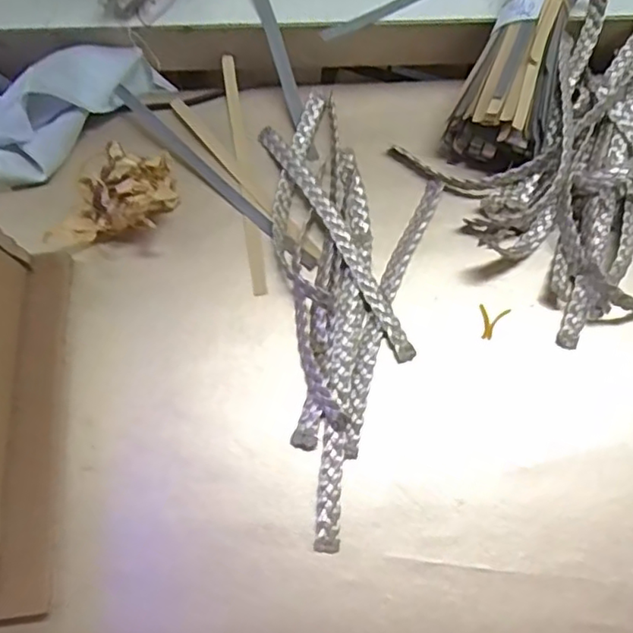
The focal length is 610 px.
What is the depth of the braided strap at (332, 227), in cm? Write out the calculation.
Opposite edges: (267, 126), (413, 359)
Real size ≈ 17.6 cm
Size in the image = √((413 - 267)² + (359 - 126)²) = 275 px
Depth = focal length × real size / size in the image = 610 × 17.6 / 275 = 39.0 cm
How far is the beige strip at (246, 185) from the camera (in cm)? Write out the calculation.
Opposite edges: (232, 56), (264, 295)
Real size ≈ 16.6 cm
Size in the image = √((264 - 232)² + (295 - 56)²) = 241 px
Depth = focal length × real size / size in the image = 610 × 16.6 / 241 = 42.0 cm
